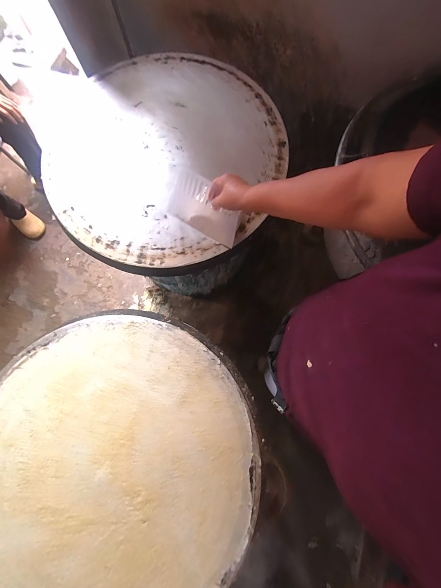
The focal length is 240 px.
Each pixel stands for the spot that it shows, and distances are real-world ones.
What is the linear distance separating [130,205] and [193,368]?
42.1cm

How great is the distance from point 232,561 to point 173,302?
85.6 centimetres

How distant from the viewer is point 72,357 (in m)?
0.532

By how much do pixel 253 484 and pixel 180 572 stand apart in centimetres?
20.6

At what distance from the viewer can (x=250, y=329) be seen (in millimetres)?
1206

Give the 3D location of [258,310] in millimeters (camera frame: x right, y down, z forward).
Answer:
(203, 87, 1262)

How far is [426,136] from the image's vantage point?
0.585m

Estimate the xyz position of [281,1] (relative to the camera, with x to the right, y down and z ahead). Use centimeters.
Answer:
(17.5, -84.0, 68.4)

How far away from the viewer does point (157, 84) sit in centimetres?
65.7

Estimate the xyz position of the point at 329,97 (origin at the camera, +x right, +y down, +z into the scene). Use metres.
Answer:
(0.400, -0.721, 0.874)

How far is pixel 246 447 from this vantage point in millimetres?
502

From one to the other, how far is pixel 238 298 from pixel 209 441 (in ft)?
2.630

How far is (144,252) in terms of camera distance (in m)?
0.569

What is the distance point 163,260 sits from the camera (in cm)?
56.5

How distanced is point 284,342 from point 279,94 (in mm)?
1005

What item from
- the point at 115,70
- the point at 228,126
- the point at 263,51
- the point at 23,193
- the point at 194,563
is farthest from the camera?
the point at 23,193

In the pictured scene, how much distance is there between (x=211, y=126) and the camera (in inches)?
24.28

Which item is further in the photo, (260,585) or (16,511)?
(16,511)

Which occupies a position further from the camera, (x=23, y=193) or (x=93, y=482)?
(x=23, y=193)

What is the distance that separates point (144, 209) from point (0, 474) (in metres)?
0.644

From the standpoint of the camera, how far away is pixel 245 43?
807 millimetres

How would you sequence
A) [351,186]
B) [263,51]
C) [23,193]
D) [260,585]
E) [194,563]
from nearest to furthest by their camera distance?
1. [351,186]
2. [260,585]
3. [194,563]
4. [263,51]
5. [23,193]

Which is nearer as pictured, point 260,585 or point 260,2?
point 260,585
